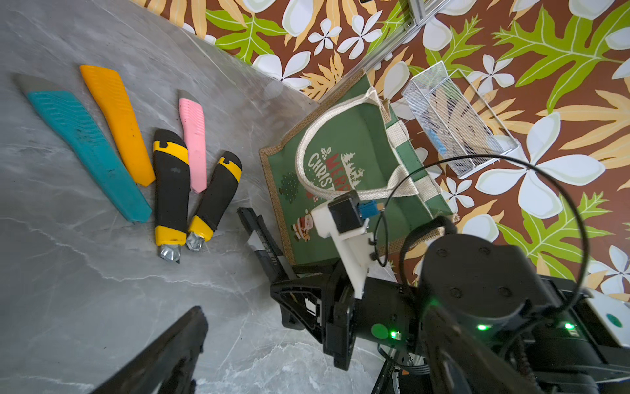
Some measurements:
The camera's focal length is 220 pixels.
Quick one: depth of the point at column 429, row 159? Reply in plain English. -> It's about 67.9 centimetres away.
I'd like the distance from the camera to the point at column 357, row 229. Reply in plain English. -> Somewhere near 20.9 centimetres.
Between the point at column 122, row 245 and the point at column 514, row 249, which is nearer the lens? Reply in plain English. -> The point at column 514, row 249, I think.
How far from the point at column 318, row 298 is the point at column 122, row 245? Reply in plain English. -> About 19.9 centimetres, straight-line.
